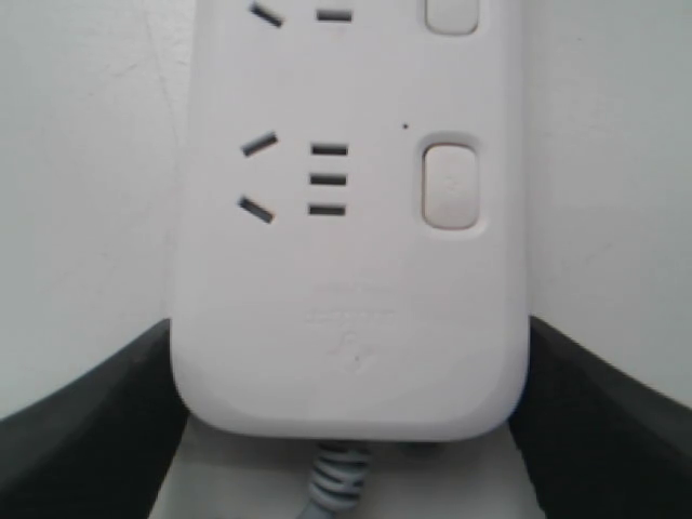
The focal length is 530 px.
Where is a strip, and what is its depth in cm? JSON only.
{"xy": [346, 270], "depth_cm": 10.2}
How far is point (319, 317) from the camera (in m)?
0.100
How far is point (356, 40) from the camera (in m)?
0.112
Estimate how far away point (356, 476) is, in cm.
10.9
